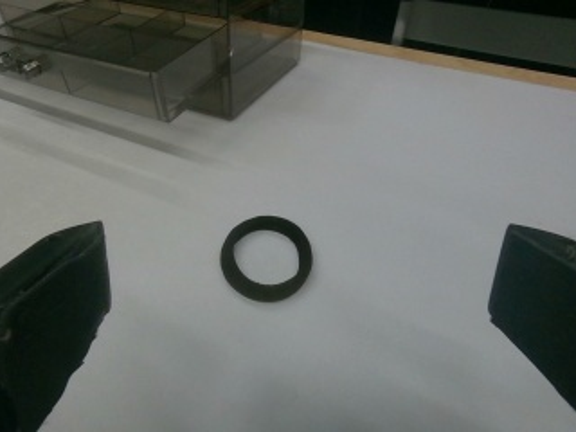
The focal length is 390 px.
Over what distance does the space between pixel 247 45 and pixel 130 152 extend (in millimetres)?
111

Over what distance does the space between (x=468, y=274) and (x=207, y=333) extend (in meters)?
0.128

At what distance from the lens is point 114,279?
0.588 feet

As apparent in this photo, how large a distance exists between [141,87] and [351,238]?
0.467ft

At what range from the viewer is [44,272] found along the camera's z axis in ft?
0.204

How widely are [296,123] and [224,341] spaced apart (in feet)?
0.609

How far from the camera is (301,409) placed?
0.471ft

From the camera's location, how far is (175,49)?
27.0 centimetres

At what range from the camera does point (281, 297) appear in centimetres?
17.6

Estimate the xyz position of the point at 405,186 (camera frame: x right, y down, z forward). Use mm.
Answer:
(72, -18, 247)

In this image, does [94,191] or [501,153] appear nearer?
[94,191]

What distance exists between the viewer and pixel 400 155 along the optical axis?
0.892 ft

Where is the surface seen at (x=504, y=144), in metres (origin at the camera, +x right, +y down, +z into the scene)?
(0.154, -0.051, 0.291)

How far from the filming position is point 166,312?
169 millimetres

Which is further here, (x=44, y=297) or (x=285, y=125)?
(x=285, y=125)

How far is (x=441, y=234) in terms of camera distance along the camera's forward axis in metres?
0.217

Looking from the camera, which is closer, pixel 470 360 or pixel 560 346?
pixel 560 346

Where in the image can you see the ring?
(265, 258)
